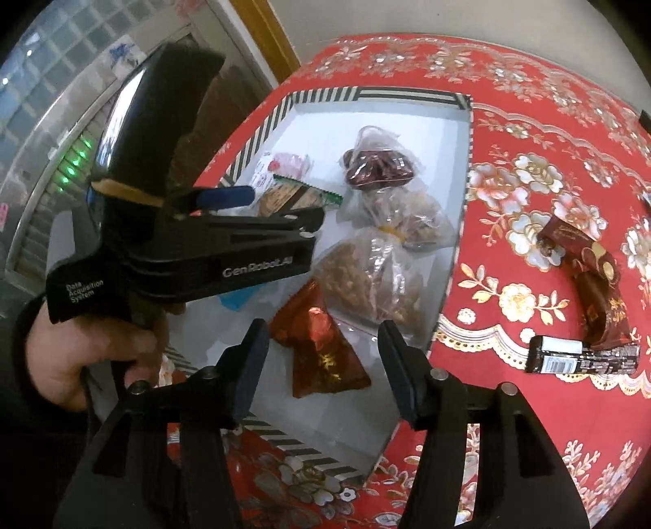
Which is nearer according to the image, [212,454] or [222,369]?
[212,454]

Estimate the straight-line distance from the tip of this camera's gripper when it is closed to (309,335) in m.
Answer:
0.012

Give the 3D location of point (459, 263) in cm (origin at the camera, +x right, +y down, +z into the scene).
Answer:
(9.9, -0.2, 16.2)

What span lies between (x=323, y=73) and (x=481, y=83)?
0.259 meters

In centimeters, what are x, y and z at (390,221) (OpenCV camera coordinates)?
(4.3, -2.8, 15.5)

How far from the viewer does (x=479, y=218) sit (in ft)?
0.552

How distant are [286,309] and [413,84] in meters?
0.325

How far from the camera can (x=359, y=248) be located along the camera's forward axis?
5.80 inches

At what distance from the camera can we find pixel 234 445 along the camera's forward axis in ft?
0.525

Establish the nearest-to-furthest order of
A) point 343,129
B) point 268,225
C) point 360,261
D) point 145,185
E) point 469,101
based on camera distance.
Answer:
point 145,185, point 268,225, point 360,261, point 469,101, point 343,129

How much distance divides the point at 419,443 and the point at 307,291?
0.127 meters

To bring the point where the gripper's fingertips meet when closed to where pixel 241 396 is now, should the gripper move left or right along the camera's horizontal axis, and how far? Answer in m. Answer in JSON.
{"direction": "left", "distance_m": 0.029}

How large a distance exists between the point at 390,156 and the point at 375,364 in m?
0.138

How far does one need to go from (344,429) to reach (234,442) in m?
0.097

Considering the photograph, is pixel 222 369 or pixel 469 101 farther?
pixel 469 101

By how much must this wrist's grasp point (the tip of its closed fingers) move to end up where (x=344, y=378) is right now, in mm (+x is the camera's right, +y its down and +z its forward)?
(12, 31, 11)

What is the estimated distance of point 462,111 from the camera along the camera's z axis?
192 millimetres

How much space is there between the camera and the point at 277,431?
13.4 cm

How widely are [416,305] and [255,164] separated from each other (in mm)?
228

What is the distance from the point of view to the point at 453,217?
0.173m

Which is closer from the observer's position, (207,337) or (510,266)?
(510,266)

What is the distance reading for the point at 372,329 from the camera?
160 millimetres

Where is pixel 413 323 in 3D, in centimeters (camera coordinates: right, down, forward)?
(5.5, 3.4, 14.1)

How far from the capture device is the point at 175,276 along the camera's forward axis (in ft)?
0.251

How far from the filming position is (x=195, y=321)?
0.215 metres

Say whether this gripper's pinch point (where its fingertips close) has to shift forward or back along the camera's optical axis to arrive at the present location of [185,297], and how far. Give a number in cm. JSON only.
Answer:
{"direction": "back", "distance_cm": 4.7}

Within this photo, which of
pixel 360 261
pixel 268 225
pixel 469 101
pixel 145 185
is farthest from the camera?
pixel 469 101
